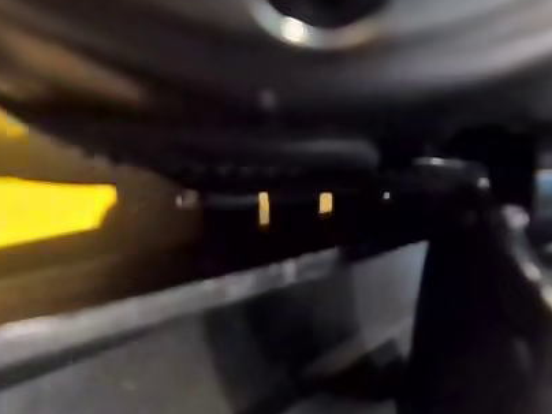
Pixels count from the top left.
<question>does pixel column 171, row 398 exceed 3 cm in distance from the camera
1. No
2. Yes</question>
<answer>2</answer>
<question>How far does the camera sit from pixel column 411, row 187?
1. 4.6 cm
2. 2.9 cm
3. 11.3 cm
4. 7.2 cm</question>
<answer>4</answer>
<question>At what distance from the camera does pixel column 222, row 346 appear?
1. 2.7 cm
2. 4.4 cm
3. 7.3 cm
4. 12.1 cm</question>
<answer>3</answer>
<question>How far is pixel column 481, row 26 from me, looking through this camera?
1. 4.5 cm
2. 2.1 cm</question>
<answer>1</answer>
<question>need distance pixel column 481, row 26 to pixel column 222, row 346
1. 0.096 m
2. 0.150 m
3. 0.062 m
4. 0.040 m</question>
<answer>3</answer>
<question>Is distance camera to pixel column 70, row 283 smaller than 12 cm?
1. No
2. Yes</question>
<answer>2</answer>
